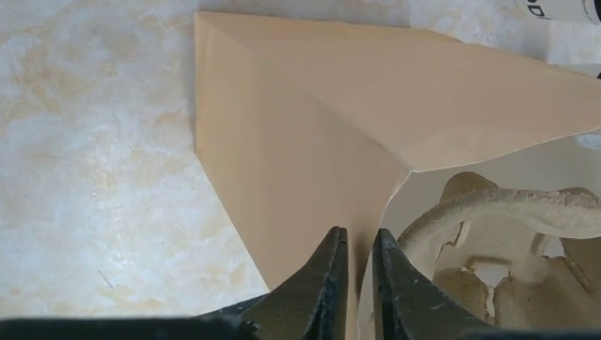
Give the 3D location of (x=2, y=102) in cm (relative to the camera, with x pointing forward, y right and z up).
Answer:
(32.7, -19.2, 4.4)

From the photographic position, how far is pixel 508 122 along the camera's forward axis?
164 mm

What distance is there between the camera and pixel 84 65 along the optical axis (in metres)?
0.34

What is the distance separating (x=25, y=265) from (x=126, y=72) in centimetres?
15.8

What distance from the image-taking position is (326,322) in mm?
86

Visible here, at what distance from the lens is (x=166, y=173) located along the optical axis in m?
0.38

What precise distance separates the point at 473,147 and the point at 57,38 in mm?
296

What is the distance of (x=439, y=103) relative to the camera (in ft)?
0.60

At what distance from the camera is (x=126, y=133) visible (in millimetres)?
362

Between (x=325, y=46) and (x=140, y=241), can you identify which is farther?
(x=140, y=241)

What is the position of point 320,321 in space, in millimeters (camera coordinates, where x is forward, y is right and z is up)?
(80, 4, -26)

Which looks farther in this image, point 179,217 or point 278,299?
point 179,217

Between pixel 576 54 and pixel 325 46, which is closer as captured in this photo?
pixel 325 46

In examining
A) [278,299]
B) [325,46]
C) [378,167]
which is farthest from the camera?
[325,46]

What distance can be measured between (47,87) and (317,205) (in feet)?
0.80

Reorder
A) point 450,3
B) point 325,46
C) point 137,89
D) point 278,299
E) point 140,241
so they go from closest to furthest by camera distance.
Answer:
point 278,299 → point 325,46 → point 137,89 → point 140,241 → point 450,3

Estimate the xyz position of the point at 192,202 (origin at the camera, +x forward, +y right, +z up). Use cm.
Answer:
(39.6, -8.7, -2.7)

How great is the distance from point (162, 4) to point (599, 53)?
20.78 inches

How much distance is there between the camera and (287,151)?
207 mm

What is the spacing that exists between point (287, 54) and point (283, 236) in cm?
9.3

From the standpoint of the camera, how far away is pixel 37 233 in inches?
14.01

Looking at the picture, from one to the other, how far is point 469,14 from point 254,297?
0.35 m

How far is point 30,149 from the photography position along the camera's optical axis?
0.34 metres
